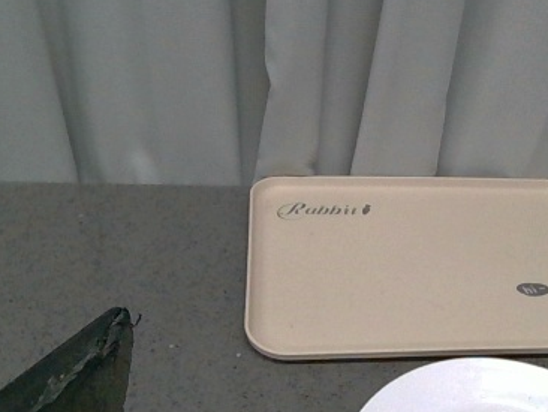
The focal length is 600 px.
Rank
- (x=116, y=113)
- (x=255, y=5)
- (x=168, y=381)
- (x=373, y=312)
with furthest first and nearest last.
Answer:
(x=116, y=113) > (x=255, y=5) > (x=373, y=312) > (x=168, y=381)

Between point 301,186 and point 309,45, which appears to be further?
point 301,186

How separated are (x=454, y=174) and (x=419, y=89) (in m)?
0.125

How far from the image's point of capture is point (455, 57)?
0.615 meters

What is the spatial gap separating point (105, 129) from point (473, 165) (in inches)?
16.20

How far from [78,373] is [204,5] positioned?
53.7 centimetres

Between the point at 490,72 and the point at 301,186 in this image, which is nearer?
the point at 490,72

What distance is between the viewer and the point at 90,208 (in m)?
0.644

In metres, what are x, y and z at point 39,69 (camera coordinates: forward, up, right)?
(0.618, 0.136, -0.233)

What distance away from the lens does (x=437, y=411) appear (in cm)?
39.1

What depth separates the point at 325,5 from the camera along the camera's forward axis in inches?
22.37

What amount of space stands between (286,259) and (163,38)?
0.245 m

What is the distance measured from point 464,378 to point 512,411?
0.039 m

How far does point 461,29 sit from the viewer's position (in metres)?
0.599

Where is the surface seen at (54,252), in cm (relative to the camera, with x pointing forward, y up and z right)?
(57.7, -4.4, -20.5)

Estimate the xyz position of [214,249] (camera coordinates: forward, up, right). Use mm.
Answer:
(583, -42, -56)

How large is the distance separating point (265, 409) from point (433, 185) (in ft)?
1.195

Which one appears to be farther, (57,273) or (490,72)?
(490,72)

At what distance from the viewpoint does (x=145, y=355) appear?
46.1cm

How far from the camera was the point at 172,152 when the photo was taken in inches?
26.13

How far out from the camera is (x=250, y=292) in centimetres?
51.7

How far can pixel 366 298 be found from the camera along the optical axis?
0.519m

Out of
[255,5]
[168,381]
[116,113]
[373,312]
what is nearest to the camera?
[168,381]
